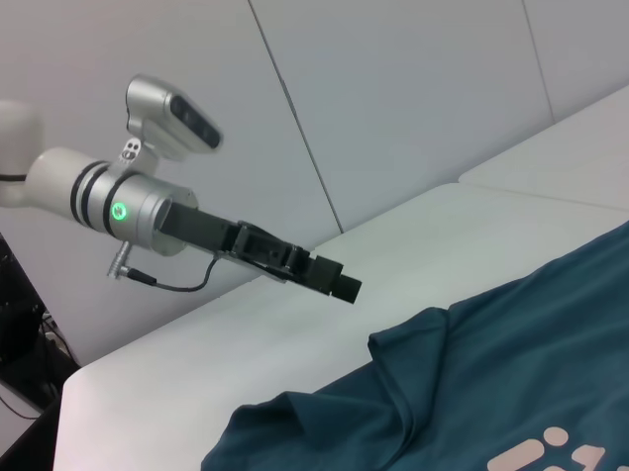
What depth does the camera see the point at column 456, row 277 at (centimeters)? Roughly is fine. ~60 cm
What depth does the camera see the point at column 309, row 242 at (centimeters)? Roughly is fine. ~86 cm
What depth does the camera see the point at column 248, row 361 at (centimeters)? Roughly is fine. ~61 cm
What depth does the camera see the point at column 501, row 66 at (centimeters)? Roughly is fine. ~88 cm
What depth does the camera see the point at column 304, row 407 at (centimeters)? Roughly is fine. ~44 cm
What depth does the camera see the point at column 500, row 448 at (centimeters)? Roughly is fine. ~36 cm
